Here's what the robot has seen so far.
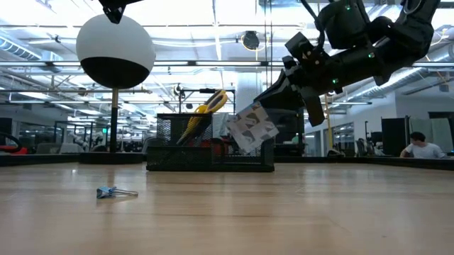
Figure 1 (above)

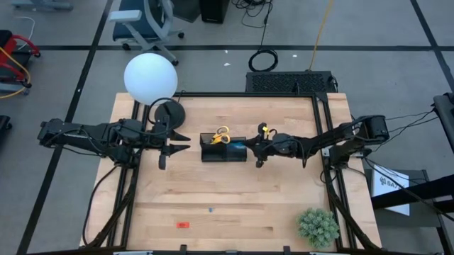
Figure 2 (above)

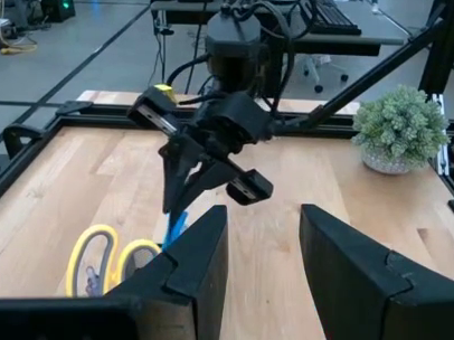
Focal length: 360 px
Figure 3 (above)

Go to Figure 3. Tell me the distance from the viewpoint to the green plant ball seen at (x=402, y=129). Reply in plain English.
That's 21.8 inches.
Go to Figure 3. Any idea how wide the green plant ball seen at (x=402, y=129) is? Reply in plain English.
Best guess: 5.2 inches.
